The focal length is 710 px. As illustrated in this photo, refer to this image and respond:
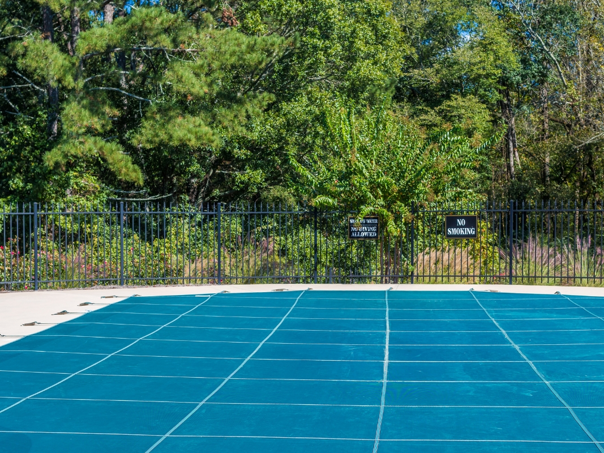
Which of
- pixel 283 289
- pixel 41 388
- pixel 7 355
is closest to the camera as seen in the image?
pixel 41 388

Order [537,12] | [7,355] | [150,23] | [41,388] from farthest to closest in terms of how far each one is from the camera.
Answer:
[537,12]
[150,23]
[7,355]
[41,388]

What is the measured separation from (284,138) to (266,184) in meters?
2.01

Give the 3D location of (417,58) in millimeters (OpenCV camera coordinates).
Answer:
(6112, -8882, 37363)

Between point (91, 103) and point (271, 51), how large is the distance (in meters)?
6.20

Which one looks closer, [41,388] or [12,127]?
[41,388]

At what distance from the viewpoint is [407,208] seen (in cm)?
1754

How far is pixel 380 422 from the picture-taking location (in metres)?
6.86

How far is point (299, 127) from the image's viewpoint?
2578 centimetres

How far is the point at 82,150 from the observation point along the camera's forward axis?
2039cm

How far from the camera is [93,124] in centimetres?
2045

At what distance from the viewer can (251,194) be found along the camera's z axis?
2819 cm

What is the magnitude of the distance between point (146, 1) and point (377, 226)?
14658 mm

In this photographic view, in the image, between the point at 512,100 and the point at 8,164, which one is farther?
the point at 512,100

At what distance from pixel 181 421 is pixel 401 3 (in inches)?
1390

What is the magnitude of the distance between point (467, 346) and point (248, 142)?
16857 millimetres

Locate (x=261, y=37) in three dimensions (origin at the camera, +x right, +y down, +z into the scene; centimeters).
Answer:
(-126, -593, 2221)

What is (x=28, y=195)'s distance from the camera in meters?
22.5

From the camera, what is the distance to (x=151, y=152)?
1025 inches

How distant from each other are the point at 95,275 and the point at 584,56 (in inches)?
817

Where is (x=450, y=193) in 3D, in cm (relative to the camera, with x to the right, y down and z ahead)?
(421, -94, 1994)

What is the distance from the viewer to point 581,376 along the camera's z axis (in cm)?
864
